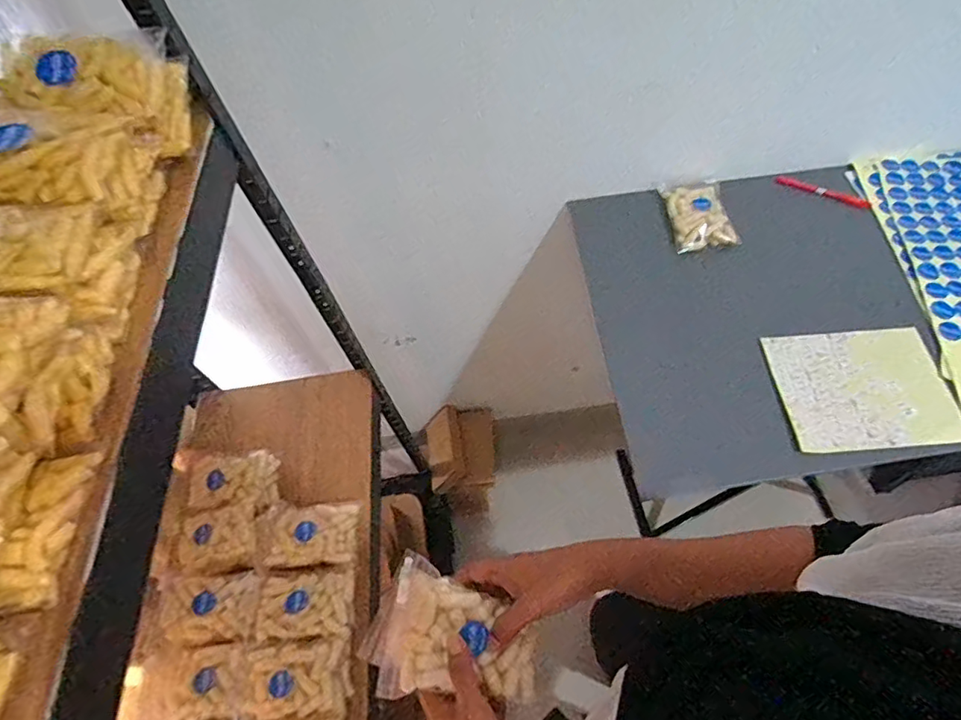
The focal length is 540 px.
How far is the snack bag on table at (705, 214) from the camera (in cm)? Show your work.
Endpoints: (683, 185), (702, 250)
True size ≈ 10.5 cm
Size in the image = √((702 - 683)² + (250 - 185)²) = 68 px
Depth = focal length × true size / size in the image = 540 × 10.5 / 68 = 83.4 cm
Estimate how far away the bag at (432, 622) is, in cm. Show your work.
Endpoints: (360, 650), (537, 650)
True size ≈ 15.6 cm
Size in the image = 537 - 360 = 177 px
Depth = focal length × true size / size in the image = 540 × 15.6 / 177 = 47.6 cm
